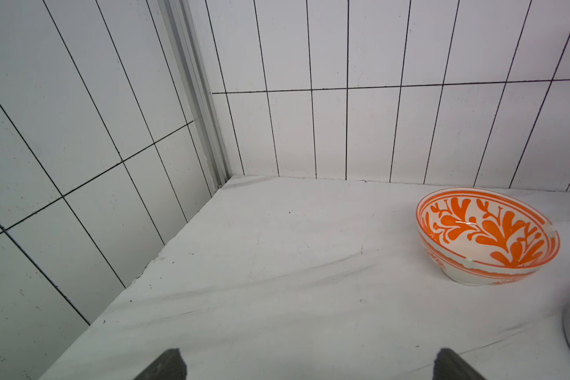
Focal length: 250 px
What's the depth of the orange-patterned bowl seen at 489,239 in this frame, in centimetres? Leave out the unit.
27.1
State the lateral offset of the orange-patterned bowl seen at 489,239 with respect to the gripper tips. In centimetres, please. Leave out the unit. Count right as positive.
20.4
